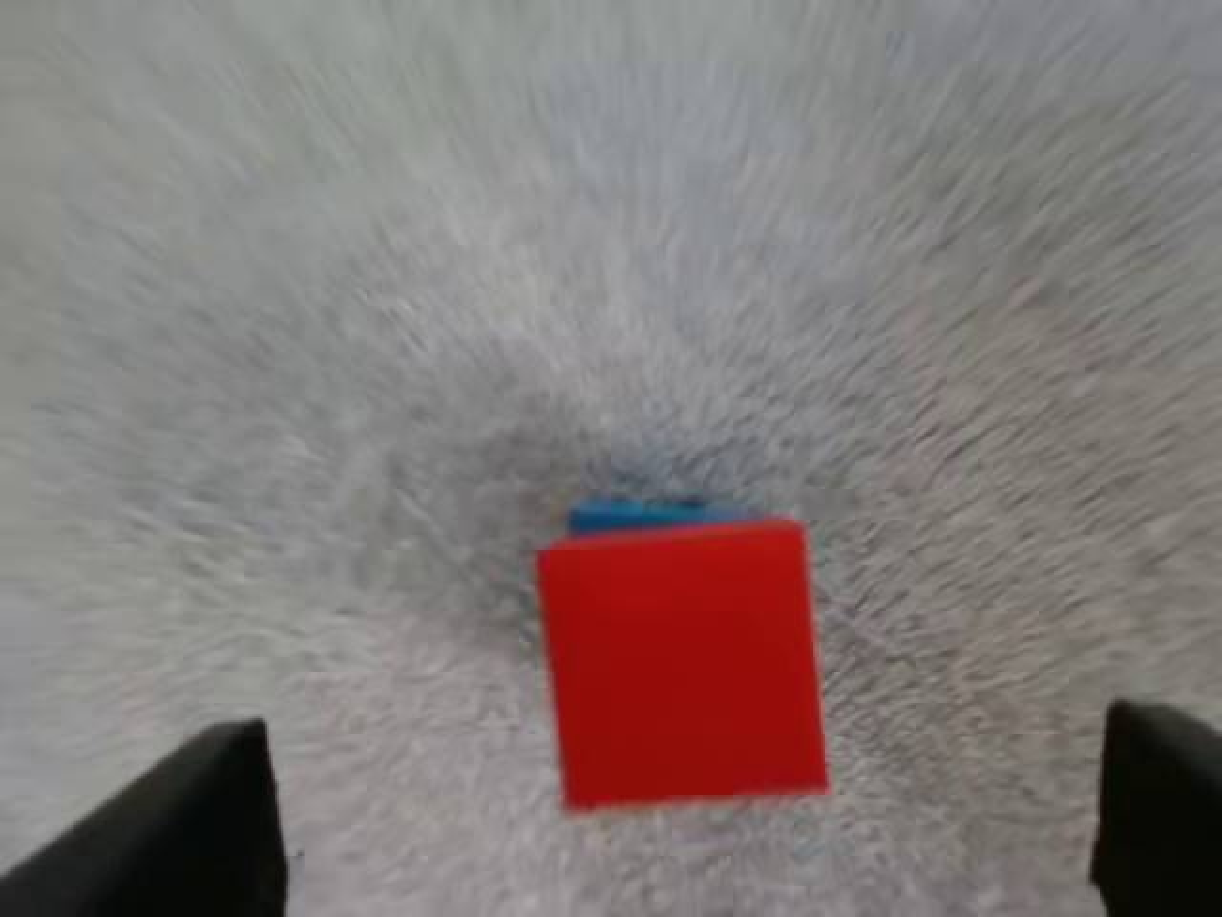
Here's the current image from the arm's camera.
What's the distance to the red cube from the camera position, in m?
0.178 m
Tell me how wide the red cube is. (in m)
0.040 m
